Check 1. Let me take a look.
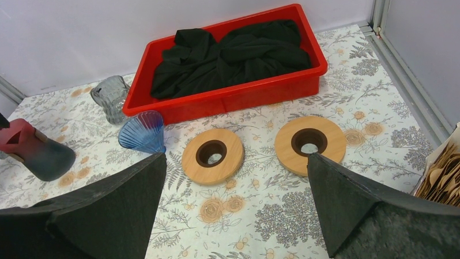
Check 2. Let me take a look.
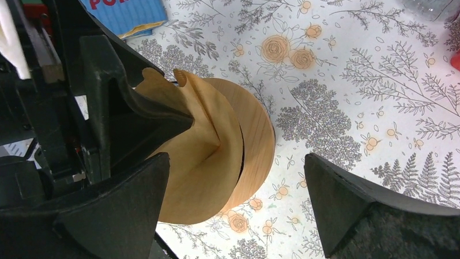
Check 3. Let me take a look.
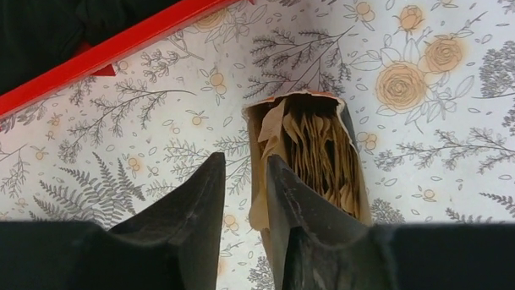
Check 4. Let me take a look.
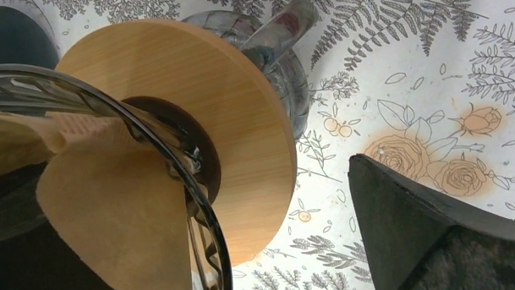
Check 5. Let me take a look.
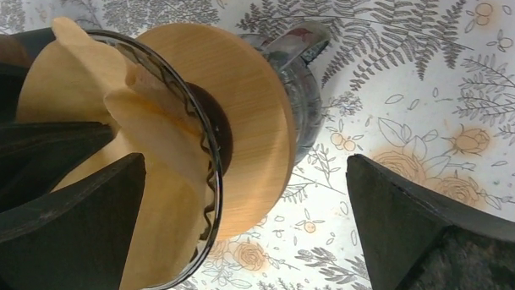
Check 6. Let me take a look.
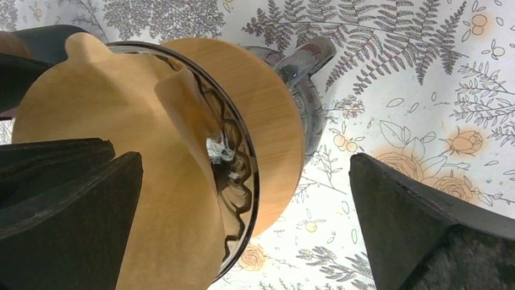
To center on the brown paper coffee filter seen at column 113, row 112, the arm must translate left.
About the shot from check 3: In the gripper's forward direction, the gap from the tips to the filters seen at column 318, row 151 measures 1.3 inches.
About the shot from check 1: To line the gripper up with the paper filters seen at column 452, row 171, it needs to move 8.8 inches right.
